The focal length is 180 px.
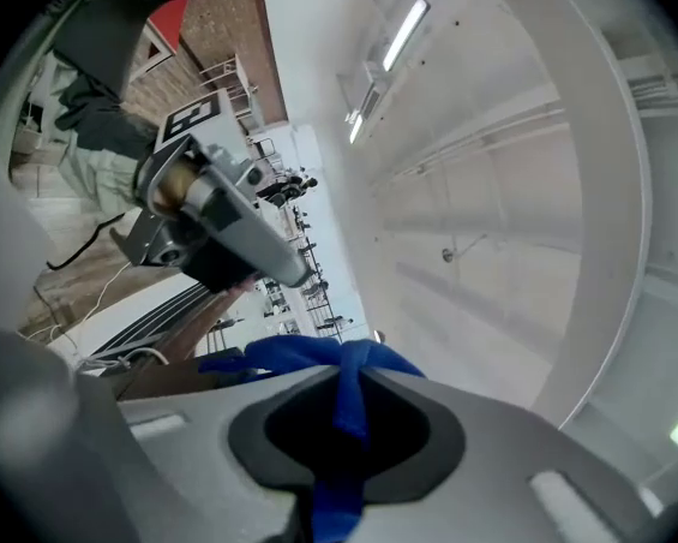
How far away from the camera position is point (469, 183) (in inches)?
81.29

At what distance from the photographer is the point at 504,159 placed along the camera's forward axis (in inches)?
55.91

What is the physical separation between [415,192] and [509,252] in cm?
219.6

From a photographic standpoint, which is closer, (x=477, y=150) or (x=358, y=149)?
(x=477, y=150)

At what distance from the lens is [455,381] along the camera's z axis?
10.422 feet

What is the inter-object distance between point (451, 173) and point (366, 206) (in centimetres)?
320.8

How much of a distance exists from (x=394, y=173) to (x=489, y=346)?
13.050 ft

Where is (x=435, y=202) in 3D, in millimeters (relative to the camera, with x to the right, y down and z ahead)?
(1729, -1273, 2934)

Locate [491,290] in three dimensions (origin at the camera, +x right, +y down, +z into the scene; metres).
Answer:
(2.279, 0.268, 2.193)

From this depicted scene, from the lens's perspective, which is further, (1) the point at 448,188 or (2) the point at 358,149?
(2) the point at 358,149

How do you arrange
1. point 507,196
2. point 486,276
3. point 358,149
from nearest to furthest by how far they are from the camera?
point 507,196 < point 486,276 < point 358,149

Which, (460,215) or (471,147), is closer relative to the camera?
(471,147)

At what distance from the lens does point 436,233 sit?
10.339 feet

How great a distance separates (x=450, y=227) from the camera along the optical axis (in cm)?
274.5

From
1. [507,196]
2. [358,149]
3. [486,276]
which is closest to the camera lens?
[507,196]

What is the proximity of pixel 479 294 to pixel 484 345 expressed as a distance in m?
0.92

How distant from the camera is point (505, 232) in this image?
175.0 cm

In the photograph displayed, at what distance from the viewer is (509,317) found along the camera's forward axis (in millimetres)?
1917

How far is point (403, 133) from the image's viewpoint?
2.93m

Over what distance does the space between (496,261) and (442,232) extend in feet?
3.83

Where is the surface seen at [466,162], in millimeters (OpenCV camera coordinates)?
(1747, -1543, 1980)

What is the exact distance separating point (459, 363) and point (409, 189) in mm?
3861

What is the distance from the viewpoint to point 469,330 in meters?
2.75
